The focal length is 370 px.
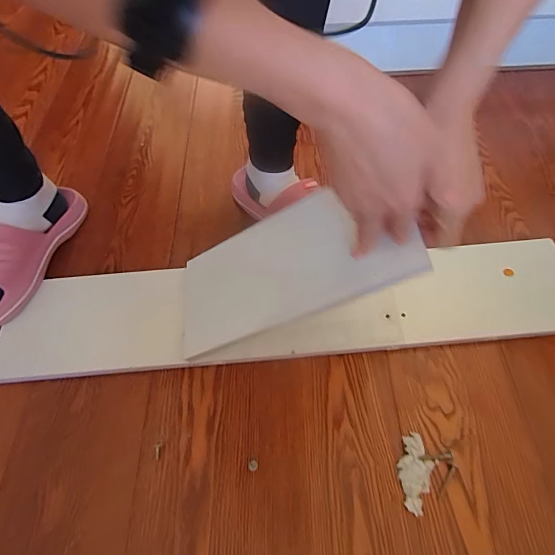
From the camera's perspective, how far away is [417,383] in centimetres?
43.7

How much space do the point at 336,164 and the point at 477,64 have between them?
110 millimetres

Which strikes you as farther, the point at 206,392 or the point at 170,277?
the point at 170,277

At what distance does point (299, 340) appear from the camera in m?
0.456

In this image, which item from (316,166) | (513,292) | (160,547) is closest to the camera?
(160,547)

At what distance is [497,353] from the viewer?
45.1 centimetres

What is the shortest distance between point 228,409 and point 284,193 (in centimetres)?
29.8

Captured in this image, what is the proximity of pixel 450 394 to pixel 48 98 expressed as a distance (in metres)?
0.934

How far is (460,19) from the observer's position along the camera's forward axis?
0.786ft

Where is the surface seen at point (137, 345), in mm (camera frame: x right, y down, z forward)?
(-179, 88, 477)

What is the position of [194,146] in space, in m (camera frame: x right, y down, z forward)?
(-0.151, -0.239, 0.702)

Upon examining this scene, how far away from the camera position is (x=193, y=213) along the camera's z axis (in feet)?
1.996

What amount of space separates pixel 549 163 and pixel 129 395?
2.449 ft

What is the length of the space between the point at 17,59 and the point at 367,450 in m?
1.038

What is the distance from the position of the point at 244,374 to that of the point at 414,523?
243 millimetres

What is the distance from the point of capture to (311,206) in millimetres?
435

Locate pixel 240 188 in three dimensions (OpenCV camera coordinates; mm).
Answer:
(-58, -140, 596)

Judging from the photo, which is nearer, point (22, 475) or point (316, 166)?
point (22, 475)

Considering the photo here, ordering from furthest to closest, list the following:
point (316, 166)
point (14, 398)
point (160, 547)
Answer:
point (316, 166)
point (14, 398)
point (160, 547)

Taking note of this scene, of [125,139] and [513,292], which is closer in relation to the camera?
[513,292]

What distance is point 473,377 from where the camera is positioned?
435 millimetres

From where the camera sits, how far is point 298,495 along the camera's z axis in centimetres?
37.8

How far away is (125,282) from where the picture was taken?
52.0 cm
